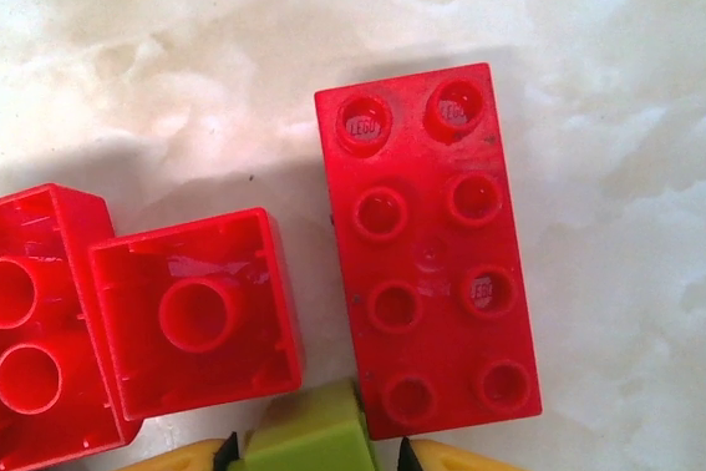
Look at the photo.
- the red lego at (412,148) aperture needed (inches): 1.2
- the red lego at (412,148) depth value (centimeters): 8.6
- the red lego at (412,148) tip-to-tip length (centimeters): 6.3
